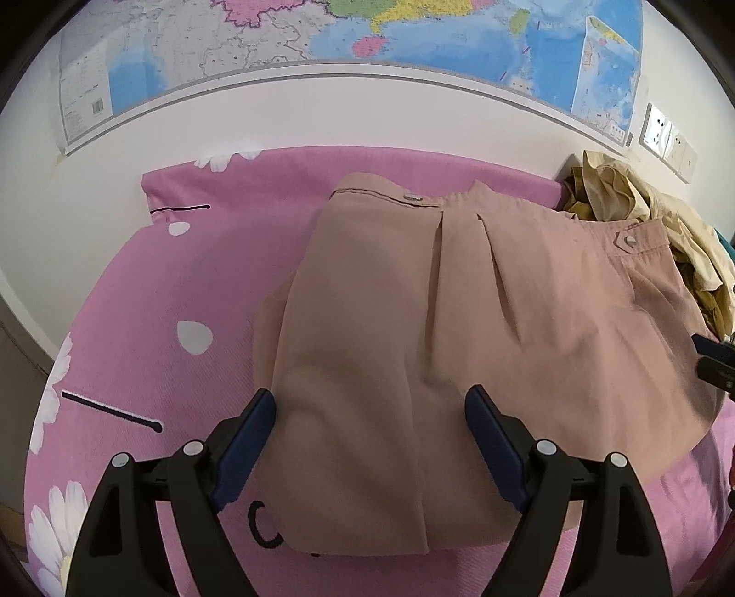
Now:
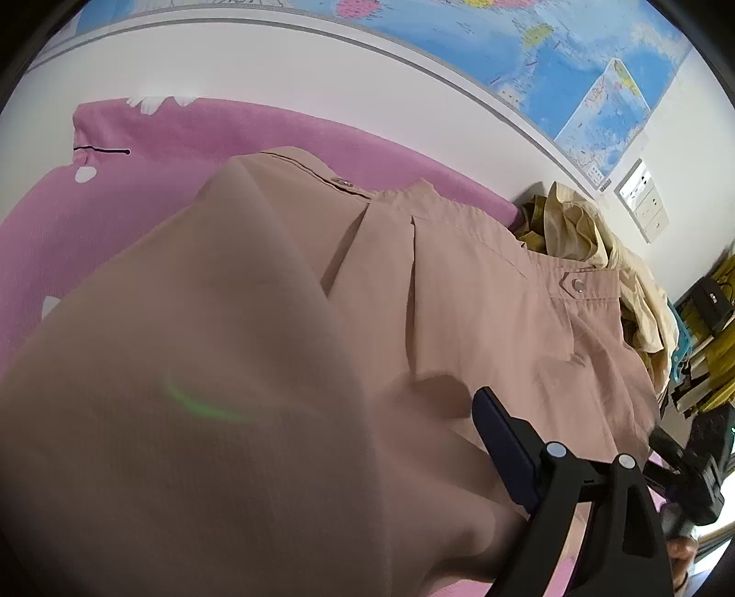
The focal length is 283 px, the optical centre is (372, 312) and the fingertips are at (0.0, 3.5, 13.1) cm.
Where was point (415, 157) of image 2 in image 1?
[460, 161]
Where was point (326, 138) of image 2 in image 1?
[383, 162]
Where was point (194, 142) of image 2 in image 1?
[267, 188]
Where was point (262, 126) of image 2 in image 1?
[326, 163]
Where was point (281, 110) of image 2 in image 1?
[339, 147]
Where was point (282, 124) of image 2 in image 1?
[343, 159]
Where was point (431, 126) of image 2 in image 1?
[465, 131]
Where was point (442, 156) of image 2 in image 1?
[482, 155]
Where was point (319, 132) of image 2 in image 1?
[376, 159]
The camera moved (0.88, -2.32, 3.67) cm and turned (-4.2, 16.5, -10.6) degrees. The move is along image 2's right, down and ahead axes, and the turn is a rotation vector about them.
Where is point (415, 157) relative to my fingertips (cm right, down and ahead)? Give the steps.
Same point in image 1: (460, 161)
Lens distortion: too large to triangulate
Estimated depth ≈ 25.7 cm
Right of the camera ≈ 4.3 cm
Down from the camera ≈ -15.9 cm
Offset = (right, down, depth) − fingertips = (4.3, -15.9, 25.7) − (0.0, 3.5, 13.1) = (4.3, -19.4, 12.6) cm
If I closed now, would that point be between the fingertips? no
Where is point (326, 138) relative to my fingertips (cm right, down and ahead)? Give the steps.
Same point in image 1: (383, 162)
Lens distortion: too large to triangulate
Estimated depth ≈ 22.7 cm
Right of the camera ≈ -4.3 cm
Down from the camera ≈ -16.3 cm
Offset = (right, down, depth) − fingertips = (-4.3, -16.3, 22.7) − (0.0, 3.5, 13.1) = (-4.3, -19.8, 9.6) cm
If I closed now, would that point be between the fingertips? no
